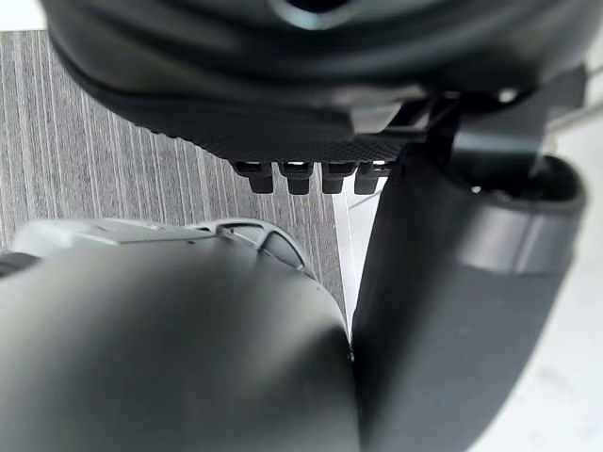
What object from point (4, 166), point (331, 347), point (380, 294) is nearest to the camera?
point (380, 294)

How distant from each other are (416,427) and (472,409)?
14 millimetres

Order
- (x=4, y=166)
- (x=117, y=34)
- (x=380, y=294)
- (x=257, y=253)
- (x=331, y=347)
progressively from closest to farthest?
(x=117, y=34) → (x=380, y=294) → (x=331, y=347) → (x=257, y=253) → (x=4, y=166)

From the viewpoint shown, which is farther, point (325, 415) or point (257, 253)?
point (257, 253)

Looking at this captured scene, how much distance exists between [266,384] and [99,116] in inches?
27.44

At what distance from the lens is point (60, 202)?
535mm

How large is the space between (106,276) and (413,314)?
0.081m

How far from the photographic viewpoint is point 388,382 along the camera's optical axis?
6.5 centimetres

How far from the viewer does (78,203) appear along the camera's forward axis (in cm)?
54.0

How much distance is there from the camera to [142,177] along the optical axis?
56.3 cm

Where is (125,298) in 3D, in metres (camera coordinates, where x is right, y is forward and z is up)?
(-0.049, 0.073, -0.015)

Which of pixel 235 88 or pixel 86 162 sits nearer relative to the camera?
pixel 235 88

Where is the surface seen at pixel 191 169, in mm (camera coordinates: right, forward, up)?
(-255, 580, 144)

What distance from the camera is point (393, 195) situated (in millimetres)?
62

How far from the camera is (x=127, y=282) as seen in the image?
0.078 metres

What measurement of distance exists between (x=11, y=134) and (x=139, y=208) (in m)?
0.273

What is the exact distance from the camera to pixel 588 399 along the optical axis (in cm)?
16.6

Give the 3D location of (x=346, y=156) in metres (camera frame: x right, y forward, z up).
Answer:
(0.009, 0.079, 0.023)

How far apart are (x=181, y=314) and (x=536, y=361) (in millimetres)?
239

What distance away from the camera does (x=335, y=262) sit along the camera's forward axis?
635 mm

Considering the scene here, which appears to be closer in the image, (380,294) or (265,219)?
(380,294)

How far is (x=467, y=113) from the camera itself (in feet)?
0.157

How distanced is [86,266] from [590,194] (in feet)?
0.747
